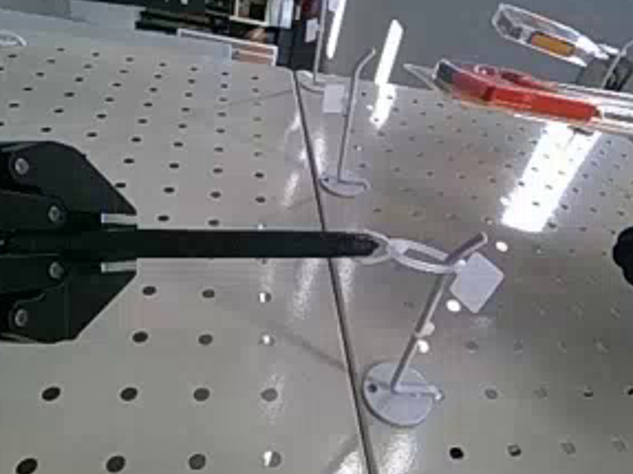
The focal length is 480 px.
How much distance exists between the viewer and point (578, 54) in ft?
1.525

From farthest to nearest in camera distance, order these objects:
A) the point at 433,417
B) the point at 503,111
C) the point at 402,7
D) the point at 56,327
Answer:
the point at 402,7, the point at 503,111, the point at 433,417, the point at 56,327

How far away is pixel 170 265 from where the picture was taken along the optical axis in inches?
10.05

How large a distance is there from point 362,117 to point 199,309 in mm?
279

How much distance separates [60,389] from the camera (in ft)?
0.629

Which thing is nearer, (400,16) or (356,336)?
(356,336)

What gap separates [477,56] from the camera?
250.6cm

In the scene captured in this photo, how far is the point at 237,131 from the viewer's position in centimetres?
38.1

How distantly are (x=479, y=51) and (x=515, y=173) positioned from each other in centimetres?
235.7

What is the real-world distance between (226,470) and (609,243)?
1.099 feet

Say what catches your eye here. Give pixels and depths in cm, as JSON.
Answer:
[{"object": "hook", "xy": [422, 320], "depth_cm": 18.2}]

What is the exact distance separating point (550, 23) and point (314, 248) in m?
0.476

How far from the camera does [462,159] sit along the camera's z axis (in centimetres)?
42.6

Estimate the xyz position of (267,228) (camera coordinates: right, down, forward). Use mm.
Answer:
(-30, -5, 296)

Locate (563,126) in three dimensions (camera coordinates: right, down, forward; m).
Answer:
(0.289, -0.130, 0.550)

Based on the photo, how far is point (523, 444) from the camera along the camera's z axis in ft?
0.704

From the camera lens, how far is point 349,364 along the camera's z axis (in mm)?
231

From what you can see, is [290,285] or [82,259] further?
[290,285]
